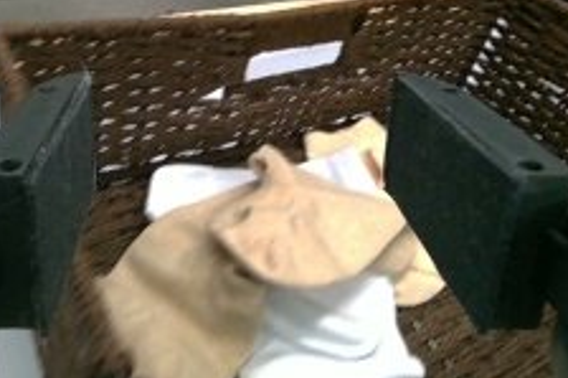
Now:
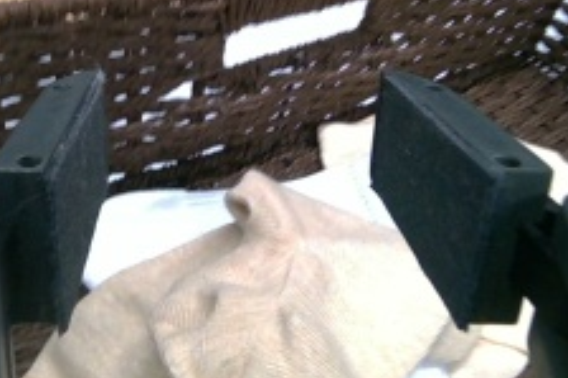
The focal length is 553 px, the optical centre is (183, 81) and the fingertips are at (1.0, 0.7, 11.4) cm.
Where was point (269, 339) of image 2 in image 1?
[284, 230]
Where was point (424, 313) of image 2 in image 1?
[378, 233]
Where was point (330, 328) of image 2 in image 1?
[320, 232]
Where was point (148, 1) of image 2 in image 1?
[206, 27]
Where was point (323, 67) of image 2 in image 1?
[310, 87]
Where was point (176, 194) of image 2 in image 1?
[206, 169]
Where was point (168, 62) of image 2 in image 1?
[211, 72]
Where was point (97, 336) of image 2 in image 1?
[162, 245]
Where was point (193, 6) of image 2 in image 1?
[232, 34]
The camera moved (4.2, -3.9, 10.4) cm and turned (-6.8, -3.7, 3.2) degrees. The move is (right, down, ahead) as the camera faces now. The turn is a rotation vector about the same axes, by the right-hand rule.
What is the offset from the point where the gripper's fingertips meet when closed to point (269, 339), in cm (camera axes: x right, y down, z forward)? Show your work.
In image 1: (284, 230)
Lens distortion: small
With the camera's turn undone = (284, 230) rotated by (6.8, 3.7, -3.2) degrees = (325, 156)
Parallax in y = 156 - 339 = -183 px
Pixels from centre = 156 - 81 = 75 px
Depth = (focal length * move down - pixels from centre * move ahead) / parallax = (553 * (-3.9) - 75 * 10.4) / (-183) = (-2156.7 - 780) / (-183) = -2936.7 / (-183) = 16.0 cm
Right of the camera = (x - centre x) * depth / focal length = (269 - 183) * 16.0 / 553 = 2.5 cm
Down from the camera = (y - centre y) * depth / focal length = (339 - 81) * 16.0 / 553 = 7.5 cm
From the fingertips = (right, down, depth) - fingertips = (2.5, 7.5, 16.0) - (1.0, 0.7, 11.4) = (1.5, 6.8, 4.6) cm
Between the fingers? no
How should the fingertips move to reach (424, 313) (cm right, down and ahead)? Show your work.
In image 1: (378, 233)
Lens distortion: small
With the camera's turn undone = (378, 233) rotated by (6.8, 3.7, -3.2) degrees = (420, 155)
Parallax in y = 155 - 313 = -158 px
Pixels from centre = 155 - 81 = 74 px
Depth = (focal length * move down - pixels from centre * move ahead) / parallax = (553 * (-3.9) - 74 * 10.4) / (-158) = (-2156.7 - 769.6) / (-158) = -2926.3 / (-158) = 18.5 cm
Right of the camera = (x - centre x) * depth / focal length = (424 - 183) * 18.5 / 553 = 8.1 cm
Down from the camera = (y - centre y) * depth / focal length = (313 - 81) * 18.5 / 553 = 7.8 cm
From the fingertips = (right, down, depth) - fingertips = (8.1, 7.8, 18.5) - (1.0, 0.7, 11.4) = (7.1, 7.1, 7.1) cm
Between the fingers? no
